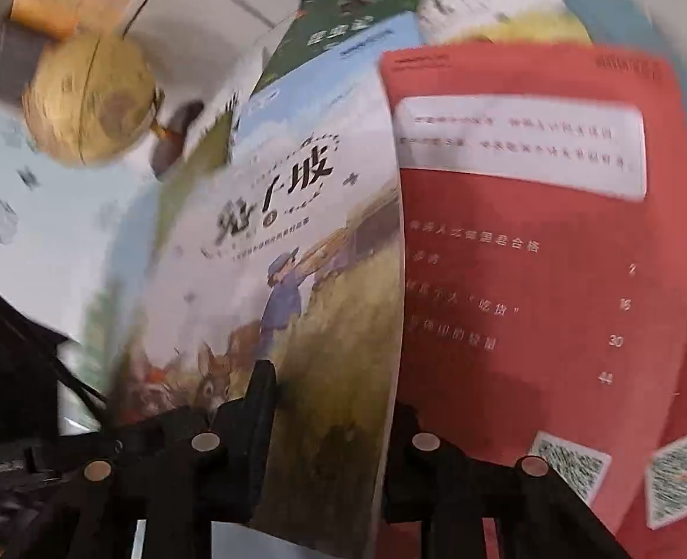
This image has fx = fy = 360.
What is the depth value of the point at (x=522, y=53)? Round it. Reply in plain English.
Relative to the camera, the point at (x=522, y=53) sits at a depth of 13 cm.
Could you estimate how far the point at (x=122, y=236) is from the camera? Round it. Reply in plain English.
The camera is separated from the point at (x=122, y=236) by 51 cm.
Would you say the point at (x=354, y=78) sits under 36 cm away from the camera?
yep
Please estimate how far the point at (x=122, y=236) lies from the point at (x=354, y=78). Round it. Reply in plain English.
The distance of the point at (x=122, y=236) from the point at (x=354, y=78) is about 49 cm.
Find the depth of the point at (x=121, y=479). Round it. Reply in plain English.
From where the picture was taken, the point at (x=121, y=479) is about 6 cm away.
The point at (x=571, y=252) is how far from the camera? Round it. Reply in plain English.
Measured from the camera, the point at (x=571, y=252) is 11 cm away.
